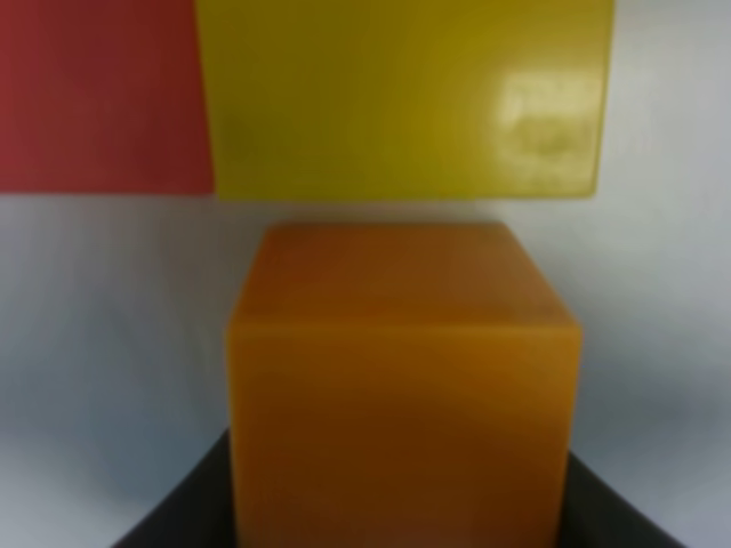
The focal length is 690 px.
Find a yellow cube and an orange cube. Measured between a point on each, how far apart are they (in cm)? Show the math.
Yellow cube: at (400, 96), depth ~ 7.1 cm
Orange cube: at (400, 378), depth ~ 7.9 cm
Difference across the image ~ 3.0 cm
Depth difference = 7.9 - 7.1 = 0.8 cm
Total distance = sqrt(difference across the image**2 + depth difference**2) = sqrt(3.0**2 + 0.8**2) = 3.1 cm
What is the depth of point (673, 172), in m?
0.108
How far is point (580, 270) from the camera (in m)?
0.115
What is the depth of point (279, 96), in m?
0.072
